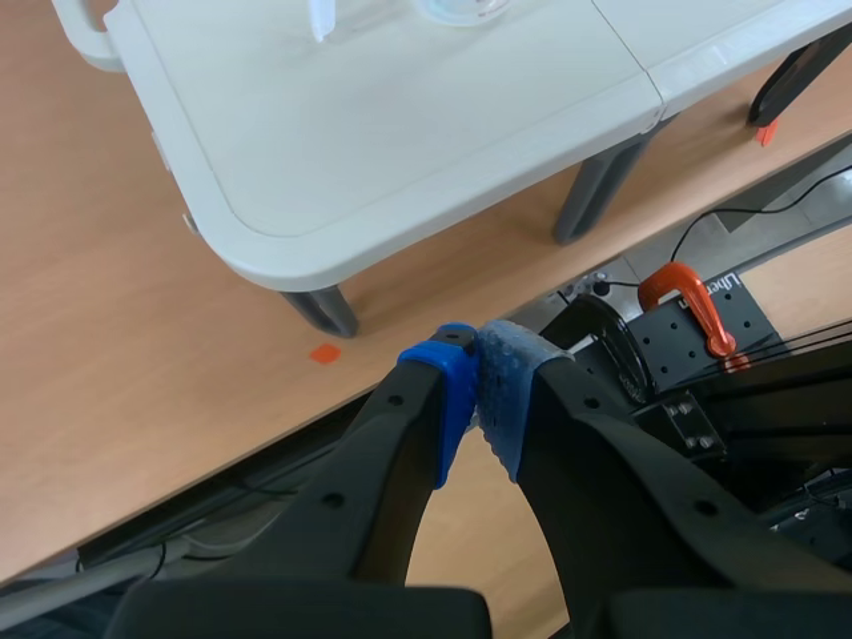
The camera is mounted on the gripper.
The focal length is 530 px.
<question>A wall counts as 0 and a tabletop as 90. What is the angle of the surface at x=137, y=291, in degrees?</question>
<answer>90</answer>
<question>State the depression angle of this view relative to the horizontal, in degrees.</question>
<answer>76</answer>
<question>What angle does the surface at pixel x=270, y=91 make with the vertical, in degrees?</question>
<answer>86</answer>
